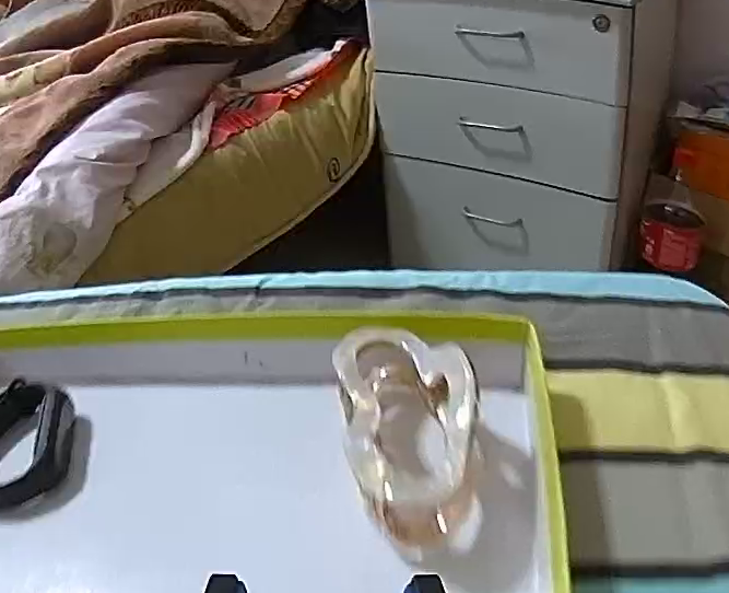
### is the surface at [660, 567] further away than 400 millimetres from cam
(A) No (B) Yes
A

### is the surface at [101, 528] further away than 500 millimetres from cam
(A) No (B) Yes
A

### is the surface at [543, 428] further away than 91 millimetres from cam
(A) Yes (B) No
A

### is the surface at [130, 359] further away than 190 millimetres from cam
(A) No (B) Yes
B

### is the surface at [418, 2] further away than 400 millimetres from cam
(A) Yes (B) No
A

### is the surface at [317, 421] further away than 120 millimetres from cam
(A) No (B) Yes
B

